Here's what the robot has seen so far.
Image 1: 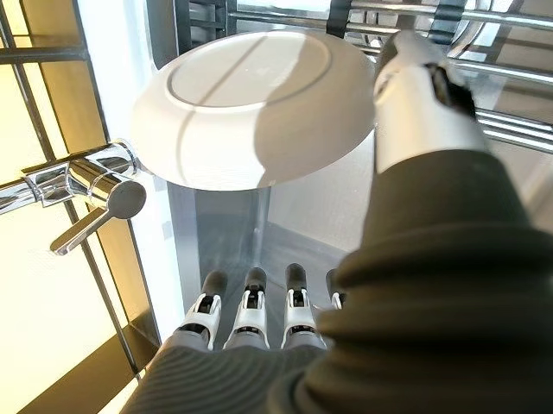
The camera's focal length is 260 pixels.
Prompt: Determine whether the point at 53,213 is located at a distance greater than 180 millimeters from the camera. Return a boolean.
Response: True

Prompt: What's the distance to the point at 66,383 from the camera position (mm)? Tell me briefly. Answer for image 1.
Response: Depth: 496 millimeters.

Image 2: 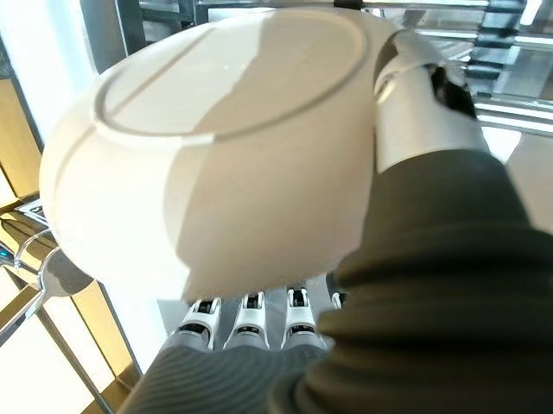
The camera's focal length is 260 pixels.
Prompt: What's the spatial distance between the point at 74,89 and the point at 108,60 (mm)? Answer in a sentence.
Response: My estimate is 54 millimeters.

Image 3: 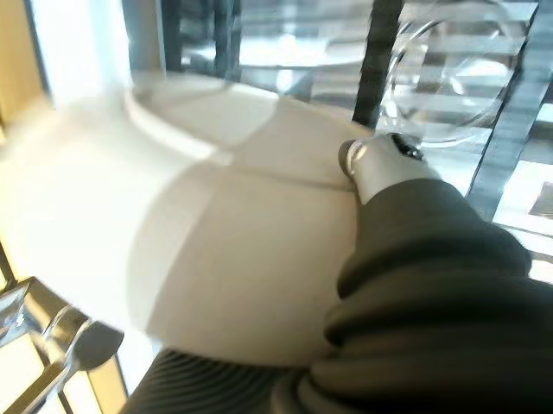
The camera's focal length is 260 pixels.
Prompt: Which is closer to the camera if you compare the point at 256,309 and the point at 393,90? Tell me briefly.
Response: Looks like the point at 256,309.

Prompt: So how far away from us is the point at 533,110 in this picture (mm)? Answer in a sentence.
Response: Its depth is about 144 millimeters.

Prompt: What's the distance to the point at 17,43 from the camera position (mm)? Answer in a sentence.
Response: The point at 17,43 sits about 202 millimeters away.

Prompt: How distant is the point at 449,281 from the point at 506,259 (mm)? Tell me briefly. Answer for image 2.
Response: Roughly 11 millimeters in a straight line.

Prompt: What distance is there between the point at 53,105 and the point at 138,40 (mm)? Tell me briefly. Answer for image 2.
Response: Approximately 111 millimeters.

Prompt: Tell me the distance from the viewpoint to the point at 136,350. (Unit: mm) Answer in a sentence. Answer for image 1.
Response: It's 565 millimeters away.

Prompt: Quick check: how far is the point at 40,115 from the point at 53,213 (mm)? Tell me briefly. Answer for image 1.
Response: About 138 millimeters.

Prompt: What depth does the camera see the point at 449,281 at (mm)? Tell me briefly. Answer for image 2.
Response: Looks like 49 millimeters.

